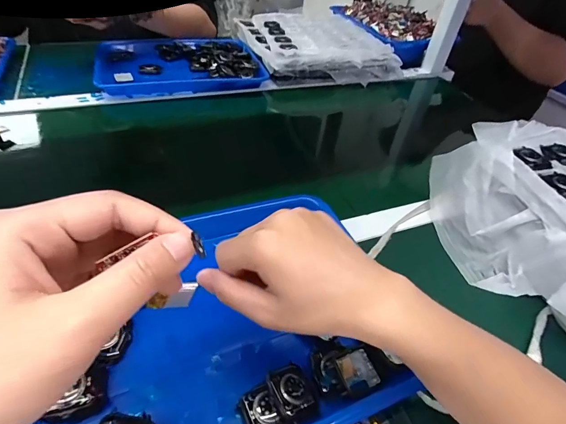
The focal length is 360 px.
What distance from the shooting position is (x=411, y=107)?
93.8cm

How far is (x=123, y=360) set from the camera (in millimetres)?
298

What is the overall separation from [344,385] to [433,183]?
0.326 metres

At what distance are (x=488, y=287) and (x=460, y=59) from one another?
0.666m

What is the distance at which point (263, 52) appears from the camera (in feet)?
2.525

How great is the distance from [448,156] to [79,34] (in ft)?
3.119

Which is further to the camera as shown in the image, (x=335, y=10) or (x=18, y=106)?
(x=335, y=10)

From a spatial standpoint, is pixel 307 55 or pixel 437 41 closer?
pixel 307 55

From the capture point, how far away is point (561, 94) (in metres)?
0.910

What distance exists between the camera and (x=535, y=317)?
15.05 inches

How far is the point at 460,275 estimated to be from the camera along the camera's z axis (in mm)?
426

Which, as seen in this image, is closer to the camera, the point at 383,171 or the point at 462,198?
the point at 462,198

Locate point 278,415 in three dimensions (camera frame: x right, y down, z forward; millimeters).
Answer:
(-3, 154, 271)

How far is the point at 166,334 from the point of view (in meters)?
0.320

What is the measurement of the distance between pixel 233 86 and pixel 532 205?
0.553 meters

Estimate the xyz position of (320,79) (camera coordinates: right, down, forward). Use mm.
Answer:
(81, -284, 772)

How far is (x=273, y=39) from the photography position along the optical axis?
820mm

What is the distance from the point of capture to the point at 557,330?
0.382m

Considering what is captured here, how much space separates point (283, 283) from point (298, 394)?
0.399ft

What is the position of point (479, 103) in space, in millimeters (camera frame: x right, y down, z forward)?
(474, -262, 868)

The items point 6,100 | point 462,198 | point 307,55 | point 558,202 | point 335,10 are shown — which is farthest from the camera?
point 335,10

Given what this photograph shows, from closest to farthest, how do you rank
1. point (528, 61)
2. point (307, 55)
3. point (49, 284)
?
point (49, 284), point (307, 55), point (528, 61)

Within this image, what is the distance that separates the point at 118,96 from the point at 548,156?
2.235ft
